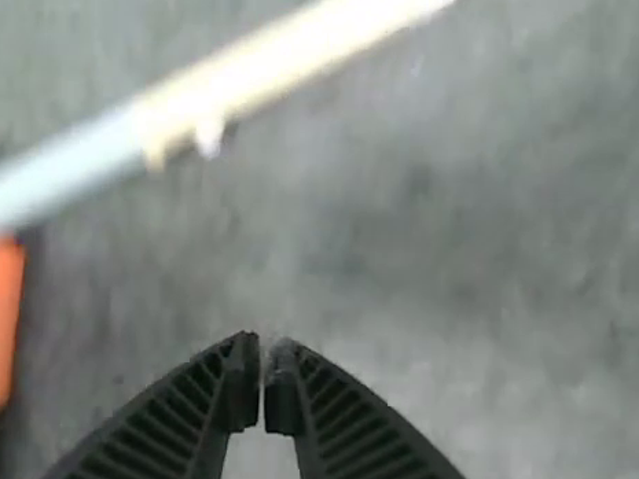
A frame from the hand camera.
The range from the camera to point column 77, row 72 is 14.4 cm.
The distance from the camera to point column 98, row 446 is 9.2 cm.
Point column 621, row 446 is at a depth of 14.5 cm.
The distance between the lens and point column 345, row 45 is 14.0 cm.
